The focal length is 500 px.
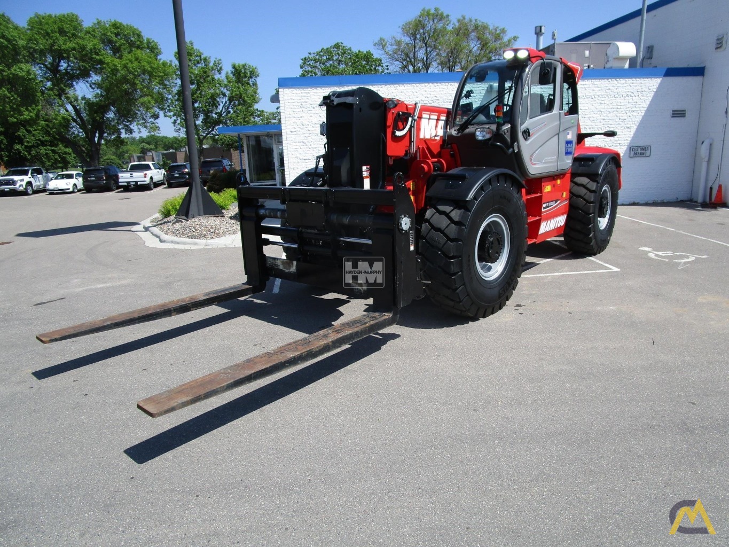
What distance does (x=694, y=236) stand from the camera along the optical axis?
33.7ft

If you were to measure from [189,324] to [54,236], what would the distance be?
33.3ft

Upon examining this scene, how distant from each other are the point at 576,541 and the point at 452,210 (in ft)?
10.8

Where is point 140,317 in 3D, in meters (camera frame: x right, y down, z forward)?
(-2.09, 0.41, 4.71)

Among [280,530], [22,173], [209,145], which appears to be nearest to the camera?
[280,530]

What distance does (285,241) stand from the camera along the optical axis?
606cm

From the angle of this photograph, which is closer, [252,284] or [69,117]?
[252,284]

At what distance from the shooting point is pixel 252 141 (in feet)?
70.3

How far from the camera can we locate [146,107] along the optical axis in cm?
4097

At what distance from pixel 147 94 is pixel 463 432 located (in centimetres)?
4460

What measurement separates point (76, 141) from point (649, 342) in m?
49.2

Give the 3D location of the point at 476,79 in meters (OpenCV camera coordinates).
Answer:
(1.46, -2.53, 6.56)

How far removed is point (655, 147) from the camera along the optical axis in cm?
1554

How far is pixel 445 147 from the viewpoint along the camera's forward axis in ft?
22.2

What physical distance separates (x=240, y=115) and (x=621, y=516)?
139 ft

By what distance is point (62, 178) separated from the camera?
33344mm

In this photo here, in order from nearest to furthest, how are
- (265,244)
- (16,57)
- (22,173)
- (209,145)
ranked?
1. (265,244)
2. (22,173)
3. (16,57)
4. (209,145)

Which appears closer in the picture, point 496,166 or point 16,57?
point 496,166

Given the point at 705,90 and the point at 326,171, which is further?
the point at 705,90

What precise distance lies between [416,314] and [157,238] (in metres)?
8.56

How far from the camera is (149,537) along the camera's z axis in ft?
8.76

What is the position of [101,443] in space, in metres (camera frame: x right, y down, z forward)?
(-1.85, 1.20, 3.55)

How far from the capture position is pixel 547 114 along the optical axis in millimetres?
6633
